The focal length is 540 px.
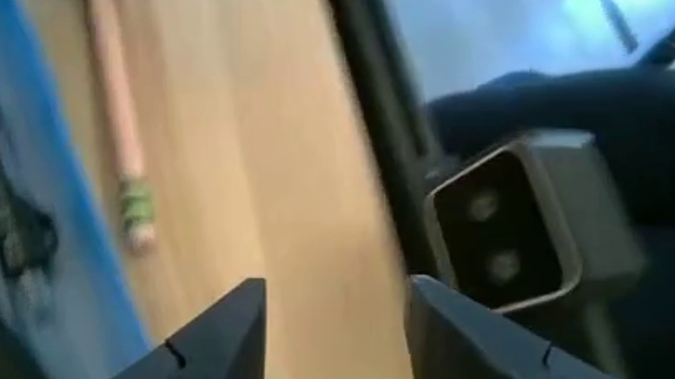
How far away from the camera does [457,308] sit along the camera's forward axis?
0.294 feet

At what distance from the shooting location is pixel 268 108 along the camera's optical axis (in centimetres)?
18.9

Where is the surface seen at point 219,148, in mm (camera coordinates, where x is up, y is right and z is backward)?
(14, -39, -173)

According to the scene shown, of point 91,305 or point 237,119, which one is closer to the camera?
point 91,305

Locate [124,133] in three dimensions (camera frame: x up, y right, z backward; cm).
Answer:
(1.7, -6.5, -15.9)

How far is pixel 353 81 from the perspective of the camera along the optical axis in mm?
212

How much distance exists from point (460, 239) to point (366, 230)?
0.030 m

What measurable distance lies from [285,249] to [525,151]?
0.242ft

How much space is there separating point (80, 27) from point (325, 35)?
94 mm

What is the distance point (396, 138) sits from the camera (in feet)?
0.651

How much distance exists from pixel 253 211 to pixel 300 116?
0.044 m

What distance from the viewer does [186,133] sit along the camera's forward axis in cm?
17.0

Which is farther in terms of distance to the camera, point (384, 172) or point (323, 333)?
point (384, 172)

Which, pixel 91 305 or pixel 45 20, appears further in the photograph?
pixel 45 20

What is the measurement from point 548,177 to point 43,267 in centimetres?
13.6

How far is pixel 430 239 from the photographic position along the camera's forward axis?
0.178 metres

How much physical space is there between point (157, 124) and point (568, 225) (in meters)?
0.122

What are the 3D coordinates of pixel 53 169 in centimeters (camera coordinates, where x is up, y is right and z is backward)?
(0.6, -8.3, -14.7)

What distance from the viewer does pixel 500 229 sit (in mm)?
160

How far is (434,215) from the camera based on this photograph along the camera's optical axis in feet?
0.582

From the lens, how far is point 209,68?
18.7cm
